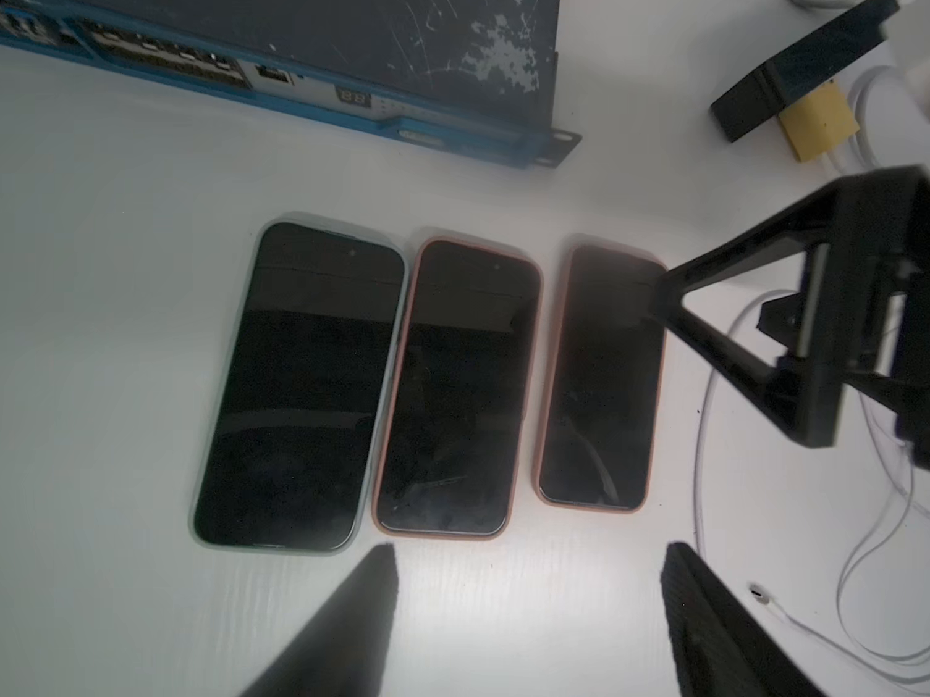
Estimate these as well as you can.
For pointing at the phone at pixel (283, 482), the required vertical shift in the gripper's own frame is down.
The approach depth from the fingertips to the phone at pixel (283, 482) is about 0.083 meters.
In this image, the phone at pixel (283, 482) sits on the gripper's left.
